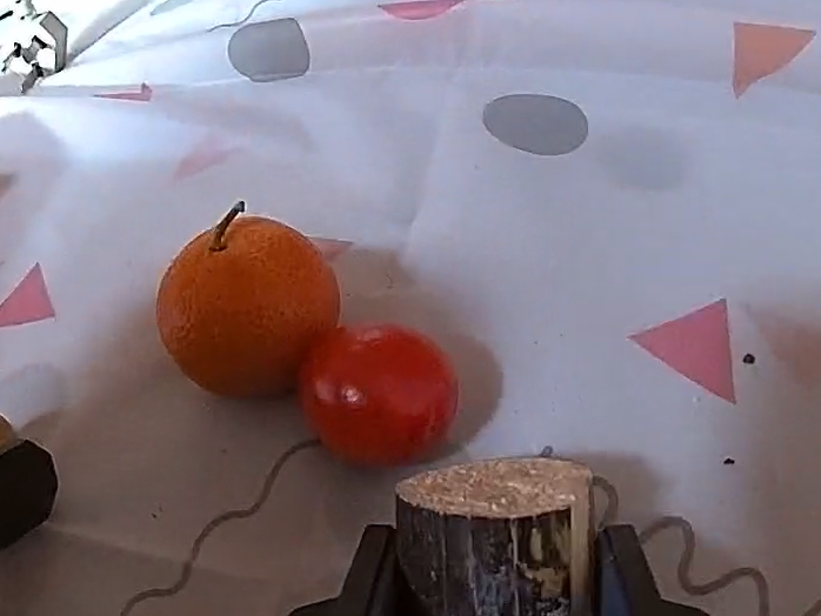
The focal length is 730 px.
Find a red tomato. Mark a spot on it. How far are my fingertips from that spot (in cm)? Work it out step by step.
Where the fingertips would meet: at (503, 552), depth ≈ 12.9 cm
Red tomato: at (379, 394), depth ≈ 13.1 cm
Forward = object depth - fingertip depth = 13.1 - 12.9 = 0.2 cm
Right of the fingertips ≈ -2.3 cm
Down from the fingertips ≈ -2.9 cm
Total distance = sqrt(forward^2 + right^2 + down^2) = sqrt(0.2^2 + (-2.3)^2 + (-2.9)^2) = 3.7 cm
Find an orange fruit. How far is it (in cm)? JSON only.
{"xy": [248, 293], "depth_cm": 13.5}
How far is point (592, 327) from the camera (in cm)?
16.2
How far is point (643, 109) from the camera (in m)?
0.208
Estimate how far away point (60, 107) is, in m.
0.226
